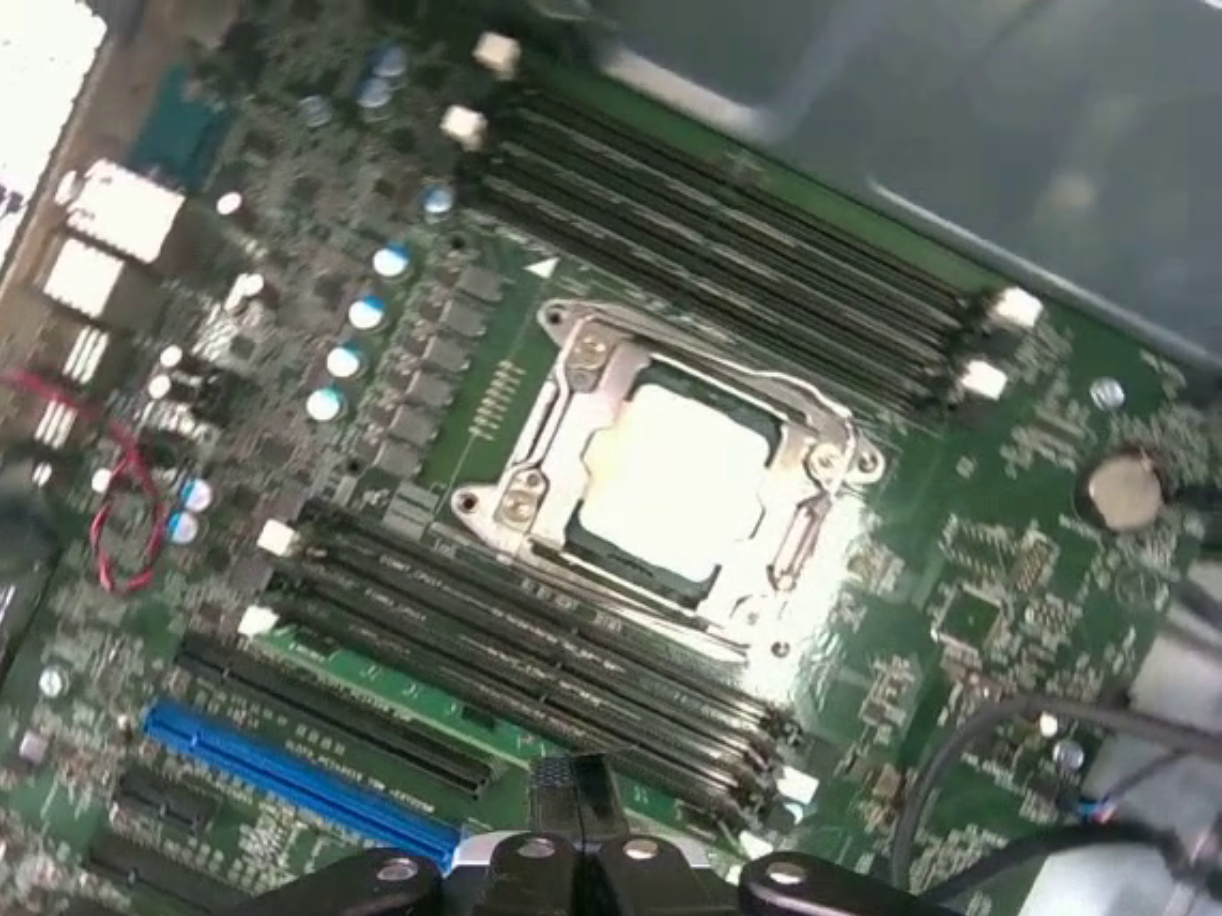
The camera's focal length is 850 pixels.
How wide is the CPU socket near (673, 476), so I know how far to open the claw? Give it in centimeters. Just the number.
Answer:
8.4
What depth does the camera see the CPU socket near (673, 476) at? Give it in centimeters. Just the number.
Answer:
22.3
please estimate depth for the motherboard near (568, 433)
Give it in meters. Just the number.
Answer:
0.224
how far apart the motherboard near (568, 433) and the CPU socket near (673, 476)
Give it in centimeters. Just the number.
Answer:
3.0
